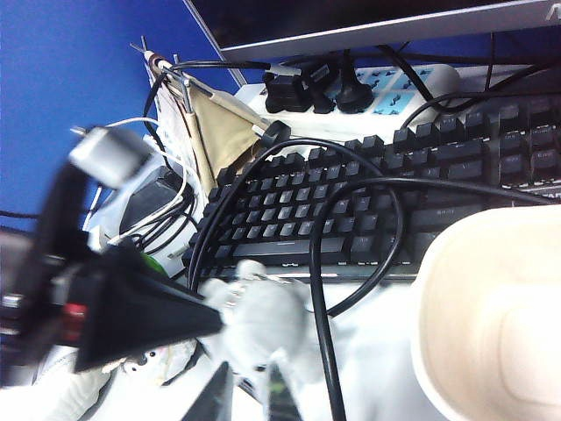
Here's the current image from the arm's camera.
<question>Please estimate the fingertips' distance from the black keyboard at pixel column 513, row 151.
1. 10.0 inches 2. 18.5 inches</question>
<answer>1</answer>
<question>Looking at the image, does the power strip sit to the right of the end effector?
1. No 2. Yes</question>
<answer>2</answer>
<question>Give the depth of the power strip relative to the camera.
1. 16.1 inches 2. 11.2 inches 3. 7.7 inches</question>
<answer>1</answer>
